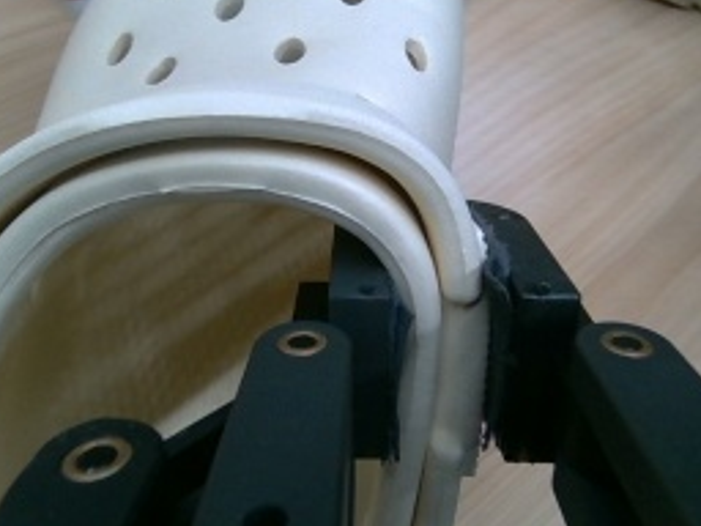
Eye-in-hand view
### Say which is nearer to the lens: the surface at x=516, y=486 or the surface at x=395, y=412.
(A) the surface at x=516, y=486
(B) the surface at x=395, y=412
(B)

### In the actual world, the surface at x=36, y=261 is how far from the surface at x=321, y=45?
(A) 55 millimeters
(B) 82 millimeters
(A)

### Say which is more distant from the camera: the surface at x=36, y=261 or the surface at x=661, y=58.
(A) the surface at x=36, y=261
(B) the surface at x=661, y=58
(B)

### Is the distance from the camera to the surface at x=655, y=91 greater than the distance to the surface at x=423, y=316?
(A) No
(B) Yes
(B)

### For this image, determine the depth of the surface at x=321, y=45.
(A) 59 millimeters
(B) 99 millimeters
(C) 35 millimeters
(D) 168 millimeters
(B)

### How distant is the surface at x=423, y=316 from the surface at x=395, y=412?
14 millimeters

